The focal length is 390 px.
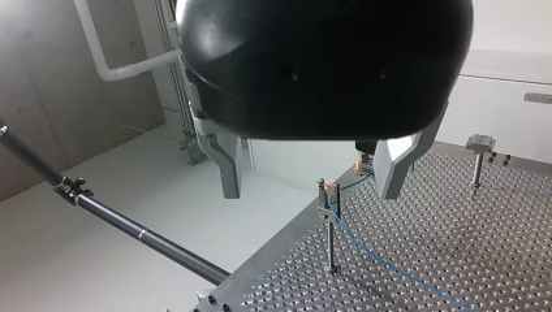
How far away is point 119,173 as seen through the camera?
2.42 metres

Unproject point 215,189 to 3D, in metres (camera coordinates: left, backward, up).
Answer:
(0.348, -2.149, -0.134)

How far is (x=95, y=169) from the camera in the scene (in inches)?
97.92

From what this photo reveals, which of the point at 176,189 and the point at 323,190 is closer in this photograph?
the point at 323,190

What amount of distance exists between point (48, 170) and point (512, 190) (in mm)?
987

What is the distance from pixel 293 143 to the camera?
1.93m

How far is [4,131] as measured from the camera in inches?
31.70

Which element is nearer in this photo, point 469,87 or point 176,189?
point 469,87

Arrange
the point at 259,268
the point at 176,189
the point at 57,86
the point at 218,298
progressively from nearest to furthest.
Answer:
the point at 218,298, the point at 259,268, the point at 176,189, the point at 57,86

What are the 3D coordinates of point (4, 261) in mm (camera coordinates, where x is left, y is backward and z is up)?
(1256, -1809, -446)

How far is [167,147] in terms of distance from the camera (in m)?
2.65

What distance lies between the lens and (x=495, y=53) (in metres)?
1.37

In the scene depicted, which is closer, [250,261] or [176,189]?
[250,261]

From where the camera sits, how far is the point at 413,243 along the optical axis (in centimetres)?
67.7

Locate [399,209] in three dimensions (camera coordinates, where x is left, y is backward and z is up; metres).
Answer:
(-0.230, -0.762, -0.087)

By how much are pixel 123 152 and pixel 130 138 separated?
207 mm

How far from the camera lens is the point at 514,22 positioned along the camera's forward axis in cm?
125.3

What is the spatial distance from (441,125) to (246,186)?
1071 millimetres

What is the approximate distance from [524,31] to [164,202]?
5.674ft

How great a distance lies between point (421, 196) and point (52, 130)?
2338 mm

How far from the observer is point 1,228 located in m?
2.04

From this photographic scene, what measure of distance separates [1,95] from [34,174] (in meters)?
0.48

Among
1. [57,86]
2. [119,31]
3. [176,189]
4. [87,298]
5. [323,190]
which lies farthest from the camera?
[119,31]
